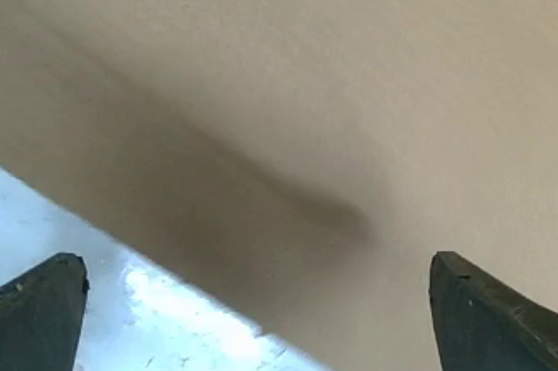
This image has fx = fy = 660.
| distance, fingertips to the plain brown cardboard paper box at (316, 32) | 5.8 centimeters |
